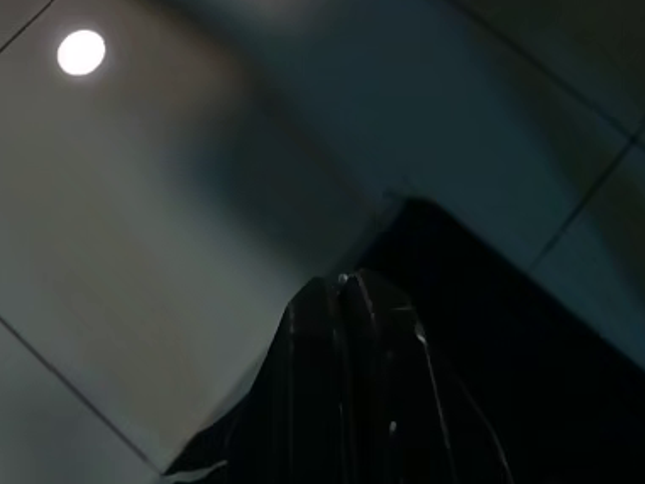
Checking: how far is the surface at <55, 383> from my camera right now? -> 612 mm.
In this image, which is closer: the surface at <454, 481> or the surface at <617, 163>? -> The surface at <454, 481>.
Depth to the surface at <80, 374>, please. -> 614 mm.
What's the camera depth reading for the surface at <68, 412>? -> 610 mm.
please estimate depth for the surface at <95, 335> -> 620 mm.
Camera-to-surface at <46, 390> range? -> 611 mm.
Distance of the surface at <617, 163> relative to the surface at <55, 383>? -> 623 mm.
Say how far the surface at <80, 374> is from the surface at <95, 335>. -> 37 mm.
